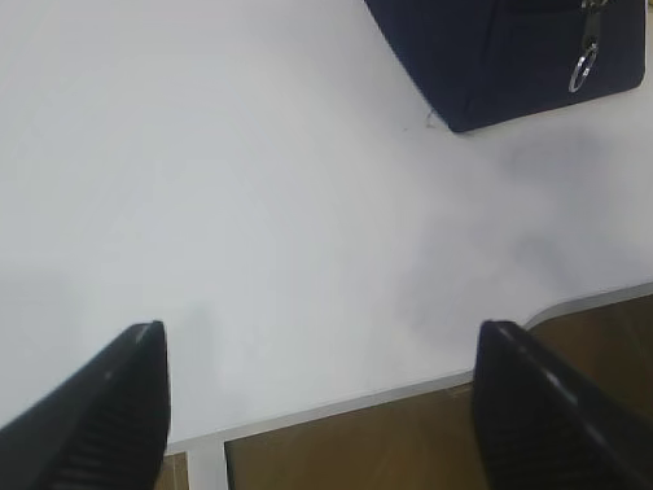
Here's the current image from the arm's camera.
Report the depth value at the navy lunch bag at 503,16. [mm] Number only. -> 343
If I'm looking through this camera, how far away is the spot at 420,421 (mm)? Number only. -> 1075
Between the spot at 342,364 and the spot at 118,179, what's closest to the camera? -> spot at 342,364
Between the spot at 61,188 and the spot at 377,440, how much farther out is the latter (mm)? Number only. -> 627
Compute the depth of the spot at 341,215 in camera coordinates. [mm] Number only. -> 406
How far apart, point to point, are the navy lunch bag at 503,16 and the spot at 630,162 (mm)? Number only. -> 138
Say the depth of the spot at 630,162. [mm] Number only. -> 410
